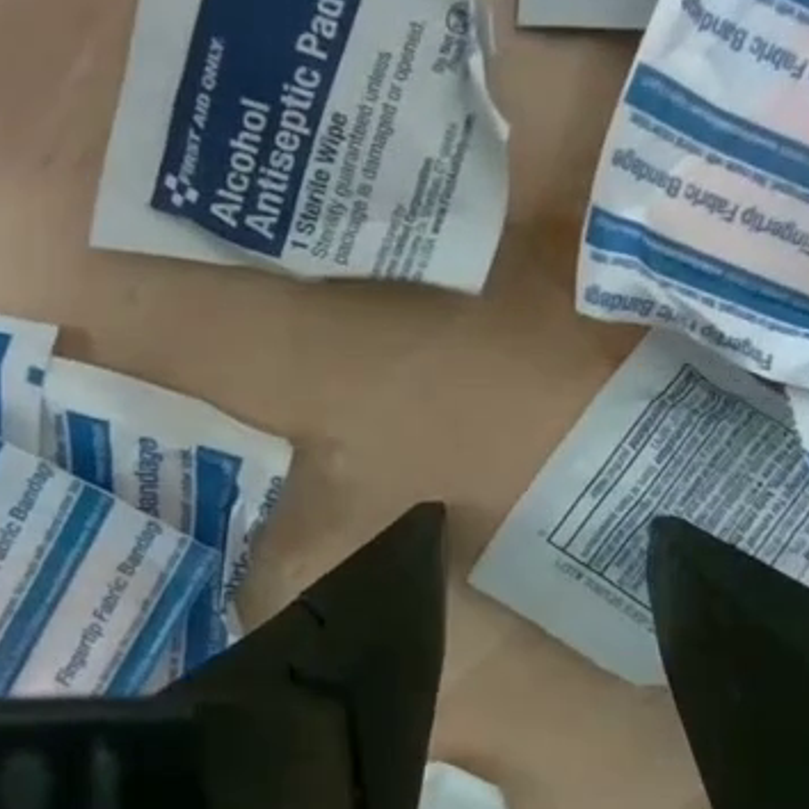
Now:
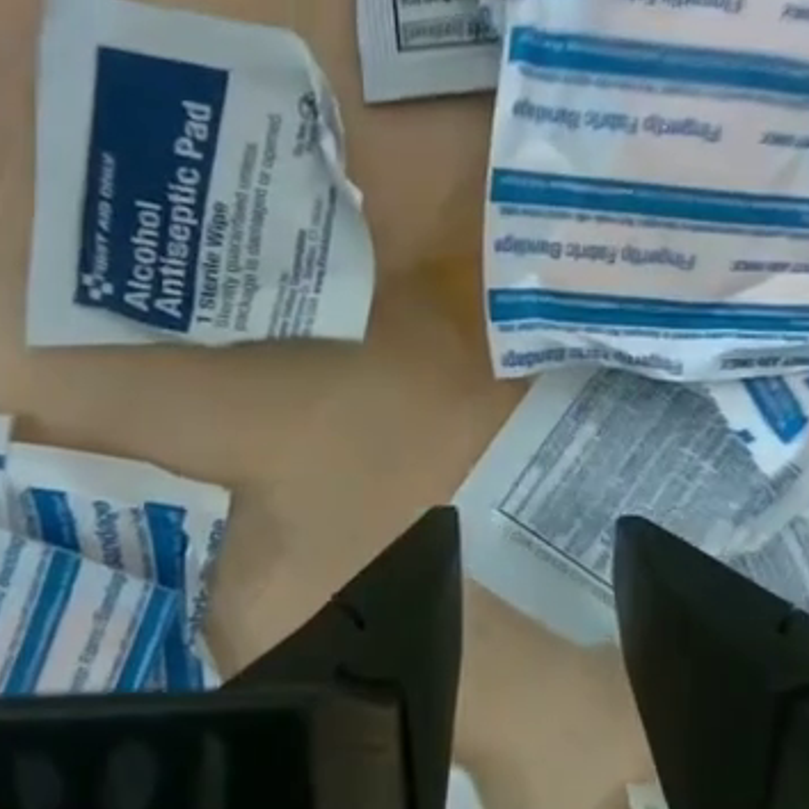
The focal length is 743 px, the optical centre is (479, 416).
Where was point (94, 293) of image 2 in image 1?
[176, 199]
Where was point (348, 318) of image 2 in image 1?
[466, 267]
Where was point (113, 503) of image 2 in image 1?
[160, 442]
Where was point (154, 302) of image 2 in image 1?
[244, 218]
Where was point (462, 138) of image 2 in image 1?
[619, 86]
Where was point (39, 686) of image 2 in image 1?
[45, 636]
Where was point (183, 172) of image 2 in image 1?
[303, 73]
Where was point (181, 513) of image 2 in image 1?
[237, 463]
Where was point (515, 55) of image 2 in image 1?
out of view
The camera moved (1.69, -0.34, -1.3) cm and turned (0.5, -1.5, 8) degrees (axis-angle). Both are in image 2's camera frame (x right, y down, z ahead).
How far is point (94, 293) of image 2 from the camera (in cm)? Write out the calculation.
Match in image 1: (176, 199)
Lens distortion: small
With the camera's turn undone = (176, 199) rotated by (-0.5, 1.5, -8) degrees = (173, 251)
Disparity in x = 173 − 94 = 79 px
Pixels from centre = 173 − 479 = -306 px
Depth = (focal length × move right − pixels from centre × move ahead) / disparity = (743 × 1.69 − (-306) × (-1.3)) / 79 = (1255.67 − 397.8) / 79 = 857.87 / 79 = 10.9 cm
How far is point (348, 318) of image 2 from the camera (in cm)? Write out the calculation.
Match in image 1: (466, 267)
Lens distortion: small
With the camera's turn undone = (466, 267) rotated by (-0.5, 1.5, -8) degrees = (465, 276)
Disparity in x = 465 − 348 = 117 px
Pixels from centre = 465 − 479 = -14 px
Depth = (focal length × move right − pixels from centre × move ahead) / disparity = (743 × 1.69 − (-14) × (-1.3)) / 117 = (1255.67 − 18.2) / 117 = 1237.47 / 117 = 10.6 cm
